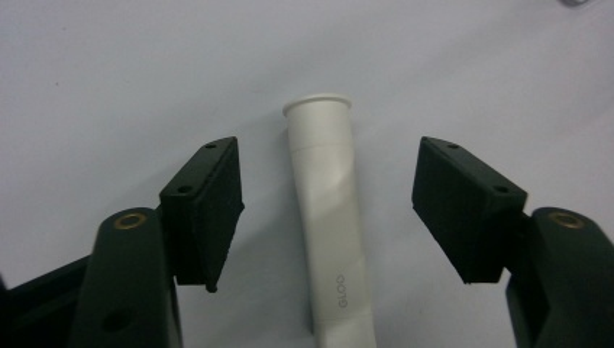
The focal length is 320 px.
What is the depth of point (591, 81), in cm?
14.7
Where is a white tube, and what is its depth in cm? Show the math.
Location: (316, 113)
Edge pixels: (305, 225), (360, 219)
Span in pixels = √((360 − 305)² + (225 − 219)²) = 55 px
Actual span ≈ 2.0 cm
Distance from the camera = focal length × actual span / span in pixels = 320 × 2.0 / 55 = 11.6 cm
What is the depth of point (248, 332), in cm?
12.1
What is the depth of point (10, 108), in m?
0.133
